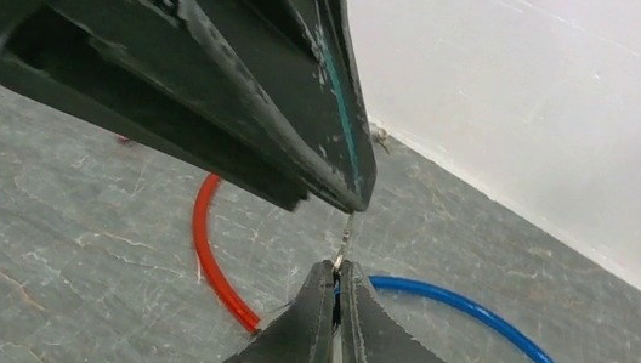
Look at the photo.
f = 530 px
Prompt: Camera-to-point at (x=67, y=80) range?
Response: Close to 10.9 centimeters.

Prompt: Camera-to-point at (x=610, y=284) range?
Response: Close to 60.9 centimeters.

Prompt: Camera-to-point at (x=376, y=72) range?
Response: Close to 77.1 centimeters.

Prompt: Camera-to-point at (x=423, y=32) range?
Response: Close to 71.1 centimeters.

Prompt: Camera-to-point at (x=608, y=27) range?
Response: Close to 57.8 centimeters.

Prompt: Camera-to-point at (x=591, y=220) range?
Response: Close to 64.6 centimeters.

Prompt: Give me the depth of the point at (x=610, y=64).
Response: The camera is 58.7 centimeters from the point at (x=610, y=64).

